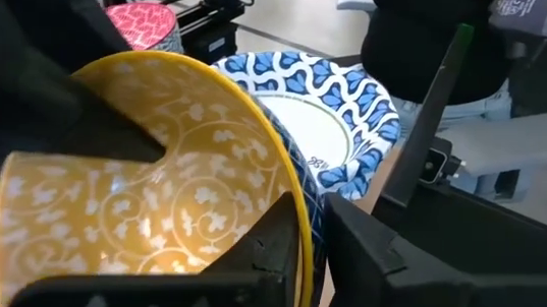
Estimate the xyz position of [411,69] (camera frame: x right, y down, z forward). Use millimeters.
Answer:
(256, -157, 605)

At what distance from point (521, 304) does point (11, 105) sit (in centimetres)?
11.2

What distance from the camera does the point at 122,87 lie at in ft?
0.406

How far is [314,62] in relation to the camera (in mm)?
318

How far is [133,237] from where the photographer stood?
5.64 inches

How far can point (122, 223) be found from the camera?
0.144 meters

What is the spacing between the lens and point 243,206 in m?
0.136

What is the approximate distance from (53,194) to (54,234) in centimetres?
1.6

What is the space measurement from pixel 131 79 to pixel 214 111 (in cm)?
3.2

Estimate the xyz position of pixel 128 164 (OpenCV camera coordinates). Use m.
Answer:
(-0.063, 0.005, 0.144)

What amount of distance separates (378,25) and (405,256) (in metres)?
0.642

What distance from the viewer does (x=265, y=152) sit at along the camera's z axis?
123mm

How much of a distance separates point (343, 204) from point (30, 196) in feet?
0.396

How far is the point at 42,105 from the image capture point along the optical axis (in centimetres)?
9.2

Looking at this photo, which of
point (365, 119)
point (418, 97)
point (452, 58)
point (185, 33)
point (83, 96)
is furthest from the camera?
point (418, 97)

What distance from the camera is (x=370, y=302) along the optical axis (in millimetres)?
67

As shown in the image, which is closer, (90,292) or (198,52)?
(90,292)

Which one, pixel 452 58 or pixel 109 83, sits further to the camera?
pixel 452 58

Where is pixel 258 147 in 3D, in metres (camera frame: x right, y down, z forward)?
(-0.006, -0.002, 0.125)

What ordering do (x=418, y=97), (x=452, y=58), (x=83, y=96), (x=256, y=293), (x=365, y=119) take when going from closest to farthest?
(x=256, y=293) → (x=83, y=96) → (x=452, y=58) → (x=365, y=119) → (x=418, y=97)

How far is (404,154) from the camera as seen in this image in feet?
0.450

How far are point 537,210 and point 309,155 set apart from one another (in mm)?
1352

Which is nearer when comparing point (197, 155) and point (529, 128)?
point (197, 155)
